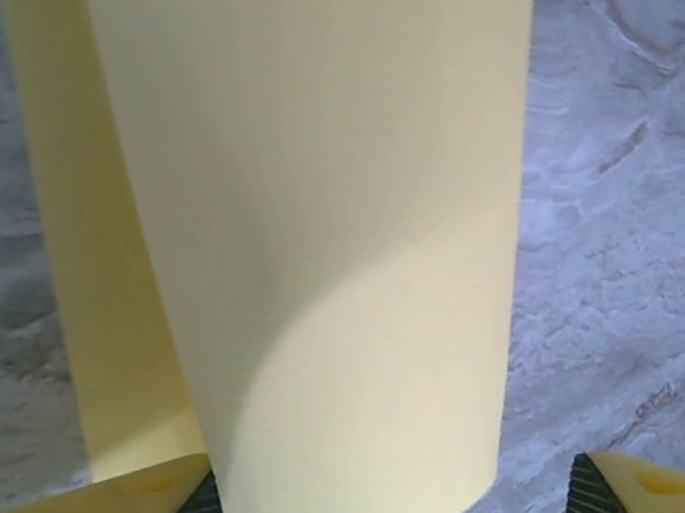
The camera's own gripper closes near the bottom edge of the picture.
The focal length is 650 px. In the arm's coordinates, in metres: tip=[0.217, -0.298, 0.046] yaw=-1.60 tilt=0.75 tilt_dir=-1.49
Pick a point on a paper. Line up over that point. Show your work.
Paper: pixel (306, 177)
Where the gripper would land: (270, 385)
Gap right in the picture ≈ 0.010 m
Gap up in the picture ≈ 0.037 m
Picture right, in the arm's axes = (cos(yaw), sin(yaw)) = (cos(-1.60), sin(-1.60)) = (-0.029, -1.000)
Picture up, in the arm's axes = (-sin(yaw), cos(yaw)) = (1.000, -0.029)
Move = gap right × picture right + gap up × picture up = 0.010 × (-0.029, -1.000) + 0.037 × (1.000, -0.029) = (0.037, -0.011) m
New position = tip + move = (0.217, -0.298) + (0.037, -0.011) = (0.254, -0.309) m
Length of the move = √(0.037² + (-0.011)²) = 0.039 m
Lined up to begin with (within 0.02 m)? 0.039 ≥ 0.02, so no
